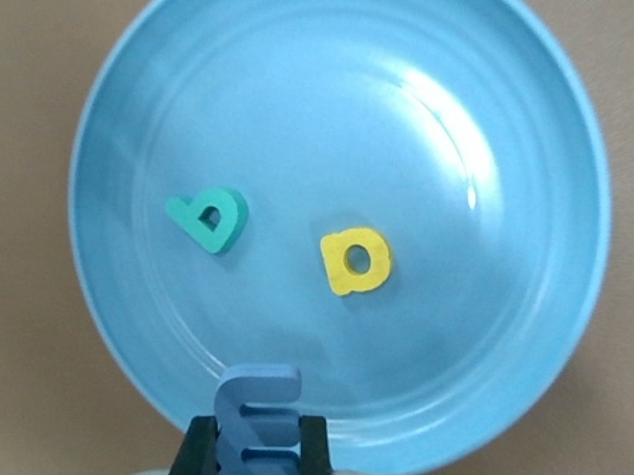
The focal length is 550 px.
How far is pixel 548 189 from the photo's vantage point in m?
0.188

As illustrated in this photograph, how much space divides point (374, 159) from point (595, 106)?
7.8 centimetres

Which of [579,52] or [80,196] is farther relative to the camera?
[80,196]

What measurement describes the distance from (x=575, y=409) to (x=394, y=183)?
0.108 m

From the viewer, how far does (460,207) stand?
0.201m

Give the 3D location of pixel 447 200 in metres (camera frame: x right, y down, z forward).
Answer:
(0.048, -0.014, 0.202)

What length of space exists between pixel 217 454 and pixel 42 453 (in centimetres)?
17.4

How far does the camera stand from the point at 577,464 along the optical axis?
0.682 ft

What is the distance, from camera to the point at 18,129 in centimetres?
25.0

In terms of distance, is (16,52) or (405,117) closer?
(405,117)

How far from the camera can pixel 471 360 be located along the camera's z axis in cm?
20.1

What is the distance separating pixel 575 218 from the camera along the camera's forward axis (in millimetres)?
180

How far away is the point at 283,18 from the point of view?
203 mm

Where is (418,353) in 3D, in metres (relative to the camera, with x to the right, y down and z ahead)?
(0.038, 0.044, 0.209)

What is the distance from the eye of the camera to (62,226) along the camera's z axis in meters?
0.250

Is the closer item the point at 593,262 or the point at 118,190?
the point at 593,262

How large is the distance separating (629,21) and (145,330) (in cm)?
21.2

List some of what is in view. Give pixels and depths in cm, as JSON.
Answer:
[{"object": "blue plate", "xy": [540, 110], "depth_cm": 18.4}]
